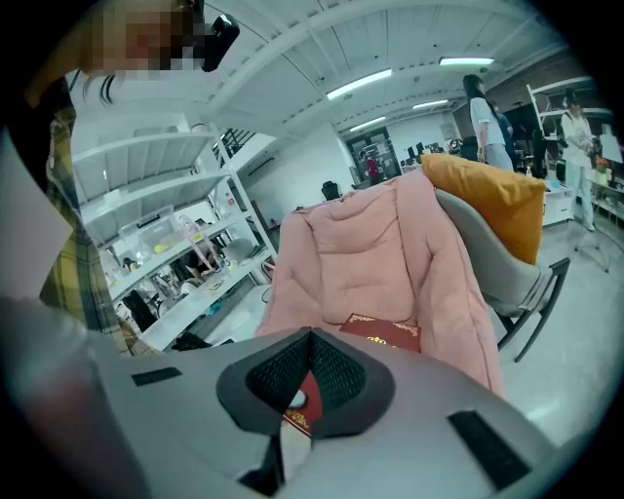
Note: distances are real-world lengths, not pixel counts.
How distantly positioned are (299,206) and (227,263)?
426.9 cm

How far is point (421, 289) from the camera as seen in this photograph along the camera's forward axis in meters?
0.363

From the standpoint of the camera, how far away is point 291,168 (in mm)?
4494

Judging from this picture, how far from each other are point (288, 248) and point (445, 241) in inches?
21.20

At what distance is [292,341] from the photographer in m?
0.090

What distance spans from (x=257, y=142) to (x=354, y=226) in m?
4.434

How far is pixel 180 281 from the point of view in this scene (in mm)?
1464

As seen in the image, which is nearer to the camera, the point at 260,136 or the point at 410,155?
the point at 260,136

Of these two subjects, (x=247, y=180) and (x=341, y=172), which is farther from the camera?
(x=247, y=180)

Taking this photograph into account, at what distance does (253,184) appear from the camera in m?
5.166

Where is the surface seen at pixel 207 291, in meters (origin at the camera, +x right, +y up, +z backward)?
(-0.824, -0.297, -0.991)

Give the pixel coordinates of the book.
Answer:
(381, 334)

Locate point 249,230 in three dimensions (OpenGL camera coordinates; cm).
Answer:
(-75.9, 27.8, -166.9)

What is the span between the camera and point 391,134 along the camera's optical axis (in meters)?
3.844

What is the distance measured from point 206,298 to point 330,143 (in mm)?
4839

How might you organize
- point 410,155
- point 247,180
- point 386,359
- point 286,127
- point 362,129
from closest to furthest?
point 386,359 → point 286,127 → point 410,155 → point 362,129 → point 247,180

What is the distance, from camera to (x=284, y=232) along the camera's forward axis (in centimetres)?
64.7

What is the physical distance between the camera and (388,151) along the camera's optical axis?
4299 mm
